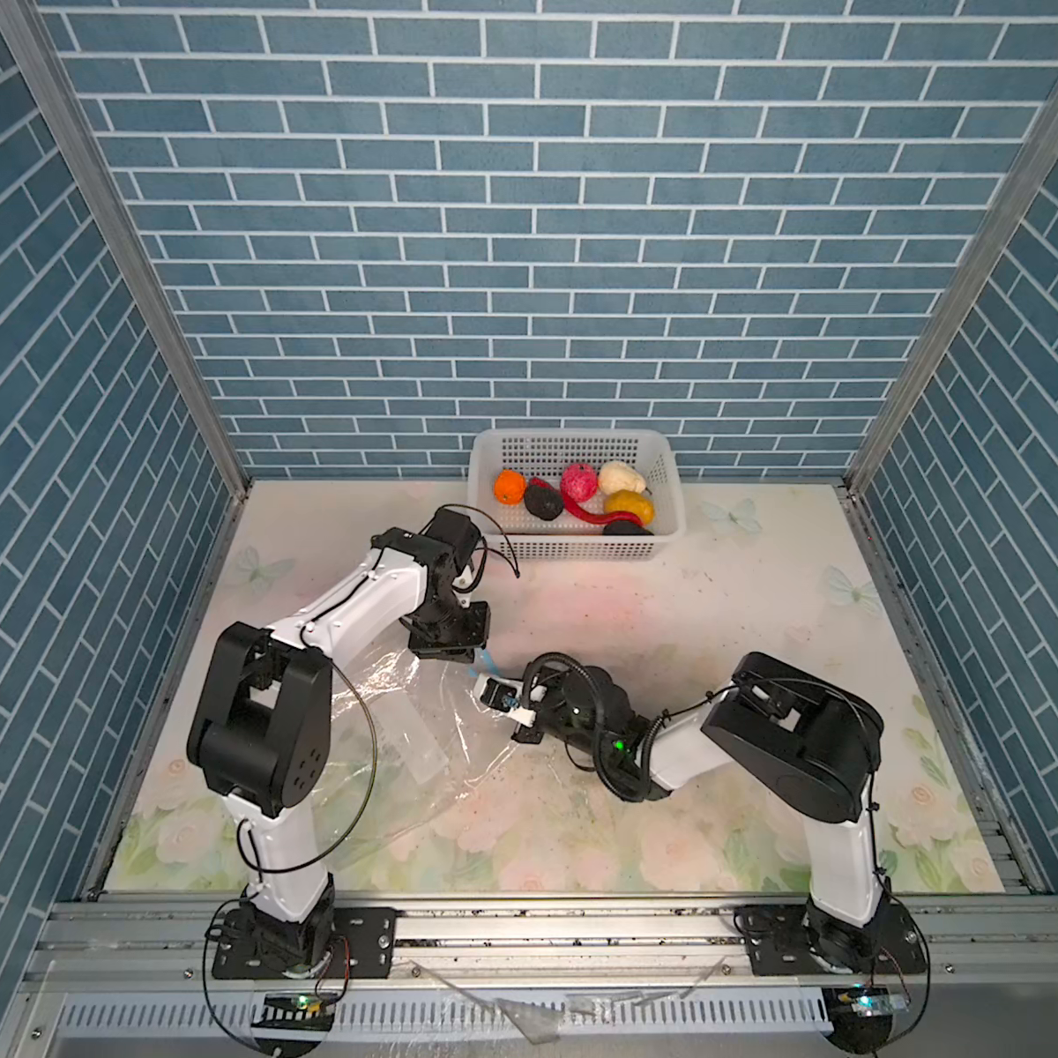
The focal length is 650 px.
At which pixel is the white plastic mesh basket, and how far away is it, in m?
(509, 531), 1.163 m
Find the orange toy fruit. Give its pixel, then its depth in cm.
(509, 487), 116.0 cm
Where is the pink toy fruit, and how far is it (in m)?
(579, 480), 1.158 m
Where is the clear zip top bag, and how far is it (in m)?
(417, 734), 0.910 m
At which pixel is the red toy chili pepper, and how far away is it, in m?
(596, 518), 1.149 m
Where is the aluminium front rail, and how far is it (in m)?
(72, 944), 0.766 m
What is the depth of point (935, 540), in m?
1.05
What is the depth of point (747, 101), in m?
0.78
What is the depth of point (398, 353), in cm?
106.5
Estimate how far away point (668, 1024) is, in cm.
70.9
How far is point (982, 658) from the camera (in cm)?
95.1
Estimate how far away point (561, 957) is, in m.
0.75
